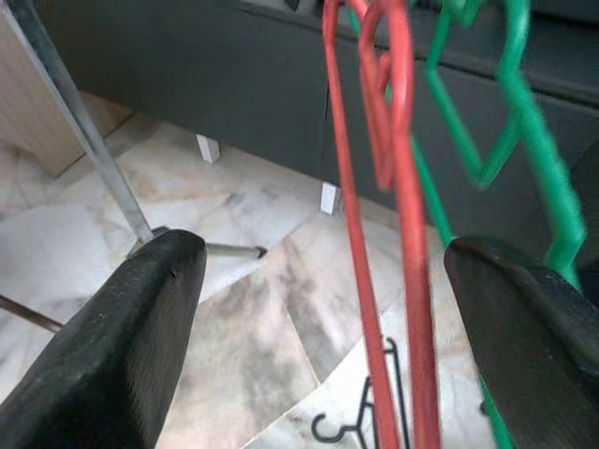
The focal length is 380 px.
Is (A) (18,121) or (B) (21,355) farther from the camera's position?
(A) (18,121)

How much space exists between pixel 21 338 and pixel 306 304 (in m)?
0.624

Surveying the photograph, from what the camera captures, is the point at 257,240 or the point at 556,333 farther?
the point at 257,240

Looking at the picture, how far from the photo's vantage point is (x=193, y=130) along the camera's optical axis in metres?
0.879

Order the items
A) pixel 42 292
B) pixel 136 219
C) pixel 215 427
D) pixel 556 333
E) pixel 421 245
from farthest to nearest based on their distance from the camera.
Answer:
pixel 42 292
pixel 215 427
pixel 136 219
pixel 421 245
pixel 556 333

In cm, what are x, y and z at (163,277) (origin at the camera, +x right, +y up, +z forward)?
(-2.7, -1.0, 7.2)

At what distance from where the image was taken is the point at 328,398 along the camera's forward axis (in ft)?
2.504

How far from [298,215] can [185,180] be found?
344 mm

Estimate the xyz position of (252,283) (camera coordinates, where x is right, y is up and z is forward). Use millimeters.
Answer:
(-123, -142, 904)

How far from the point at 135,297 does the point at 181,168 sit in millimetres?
1107

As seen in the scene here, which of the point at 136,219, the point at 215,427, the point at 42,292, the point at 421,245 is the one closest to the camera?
the point at 421,245

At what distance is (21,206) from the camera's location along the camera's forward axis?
40.50 inches

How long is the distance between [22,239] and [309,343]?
773 mm

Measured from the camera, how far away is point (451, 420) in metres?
0.739

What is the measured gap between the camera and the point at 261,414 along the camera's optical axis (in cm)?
74.7

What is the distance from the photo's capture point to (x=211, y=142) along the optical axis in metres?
1.056

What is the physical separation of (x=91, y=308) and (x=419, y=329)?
0.070 metres

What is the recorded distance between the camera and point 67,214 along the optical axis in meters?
1.012

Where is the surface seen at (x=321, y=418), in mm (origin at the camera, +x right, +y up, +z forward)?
(34, -380, 742)

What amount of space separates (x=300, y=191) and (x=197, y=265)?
0.967m

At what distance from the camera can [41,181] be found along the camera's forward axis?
1.080 m

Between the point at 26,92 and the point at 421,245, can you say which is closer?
the point at 421,245

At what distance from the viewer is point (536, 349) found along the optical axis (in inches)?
2.58
